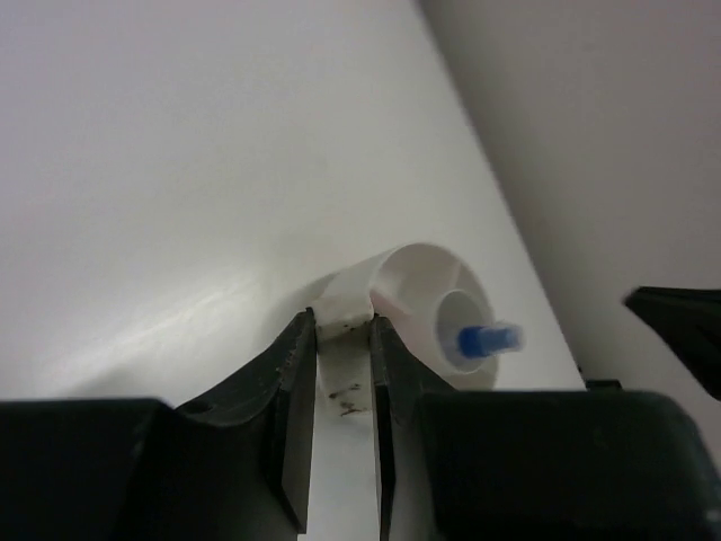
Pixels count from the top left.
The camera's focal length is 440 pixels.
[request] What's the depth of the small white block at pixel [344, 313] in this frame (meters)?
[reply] Approximately 0.140 meters.
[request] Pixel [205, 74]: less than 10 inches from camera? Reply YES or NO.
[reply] NO
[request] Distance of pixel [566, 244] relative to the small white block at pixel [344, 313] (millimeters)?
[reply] I'd say 595 millimeters.
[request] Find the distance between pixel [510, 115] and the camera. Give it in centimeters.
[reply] The camera is 62.5 centimeters from pixel [510, 115].
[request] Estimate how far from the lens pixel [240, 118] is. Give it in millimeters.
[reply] Roughly 393 millimeters from the viewpoint.
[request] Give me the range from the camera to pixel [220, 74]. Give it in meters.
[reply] Close to 0.390 meters.
